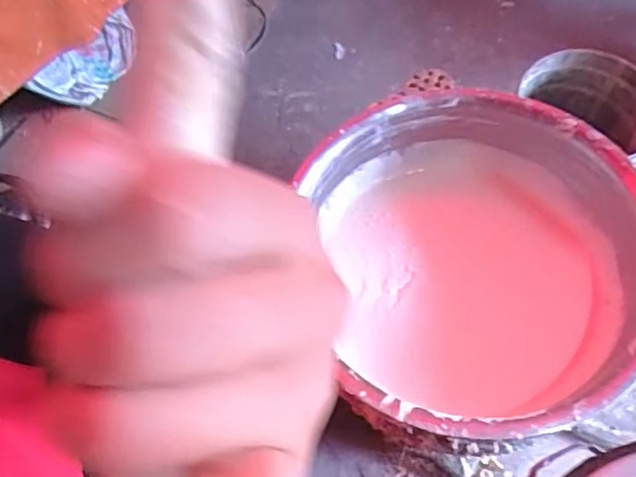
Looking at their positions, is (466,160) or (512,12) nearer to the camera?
(466,160)

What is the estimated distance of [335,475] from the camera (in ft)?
4.358

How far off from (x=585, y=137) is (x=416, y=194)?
276 millimetres

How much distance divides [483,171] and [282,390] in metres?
0.910

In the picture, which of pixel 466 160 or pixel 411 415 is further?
pixel 466 160

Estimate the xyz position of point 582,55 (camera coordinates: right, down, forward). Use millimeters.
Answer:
(642, -444, 1386)

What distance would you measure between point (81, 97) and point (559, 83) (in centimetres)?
142.4

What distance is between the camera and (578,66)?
138.5cm

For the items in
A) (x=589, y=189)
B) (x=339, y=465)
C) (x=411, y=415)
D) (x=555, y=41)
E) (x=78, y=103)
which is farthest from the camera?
(x=555, y=41)

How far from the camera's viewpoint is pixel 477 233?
0.969m

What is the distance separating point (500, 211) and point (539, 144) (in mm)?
125

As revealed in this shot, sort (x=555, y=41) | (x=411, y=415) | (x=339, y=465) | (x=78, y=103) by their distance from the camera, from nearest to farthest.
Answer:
(x=411, y=415)
(x=339, y=465)
(x=78, y=103)
(x=555, y=41)

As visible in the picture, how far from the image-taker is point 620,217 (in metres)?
0.868

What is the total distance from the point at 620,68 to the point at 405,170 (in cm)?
69.8

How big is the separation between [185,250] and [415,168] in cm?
92.6

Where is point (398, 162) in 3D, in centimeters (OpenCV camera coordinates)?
(14.1, -13.3, 99.2)

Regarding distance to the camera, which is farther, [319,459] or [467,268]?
[319,459]

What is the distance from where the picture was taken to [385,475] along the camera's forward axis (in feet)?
4.303

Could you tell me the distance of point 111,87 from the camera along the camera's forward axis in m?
1.842

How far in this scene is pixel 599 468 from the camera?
51.5cm

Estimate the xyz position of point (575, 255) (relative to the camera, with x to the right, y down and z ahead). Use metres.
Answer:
(0.408, 0.027, 0.899)

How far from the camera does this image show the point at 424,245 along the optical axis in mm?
992

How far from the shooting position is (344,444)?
4.457ft
